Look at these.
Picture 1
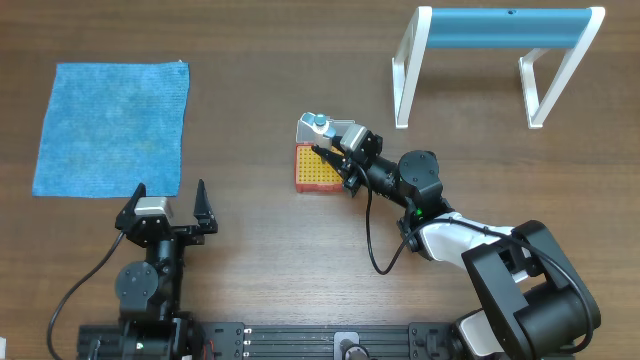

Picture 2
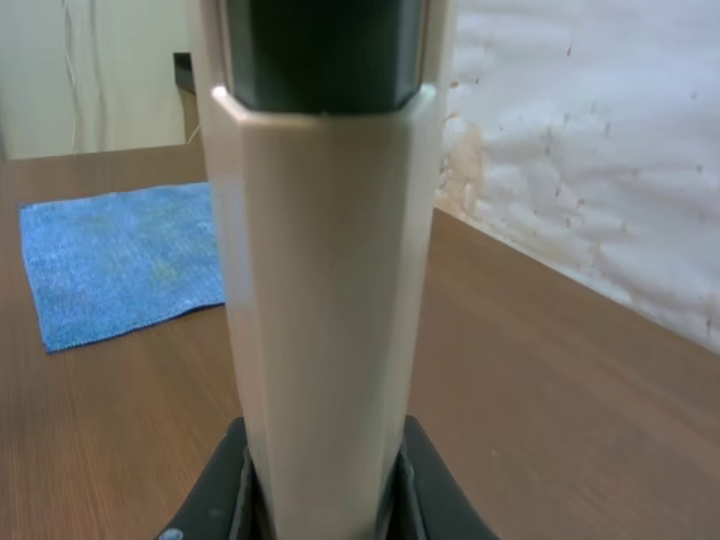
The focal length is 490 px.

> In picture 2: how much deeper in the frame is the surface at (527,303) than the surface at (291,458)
42.2 cm.
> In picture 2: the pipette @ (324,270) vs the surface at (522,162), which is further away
The surface at (522,162).
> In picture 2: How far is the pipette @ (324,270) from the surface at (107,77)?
158.5 cm.
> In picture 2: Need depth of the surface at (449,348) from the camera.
41.3 cm.
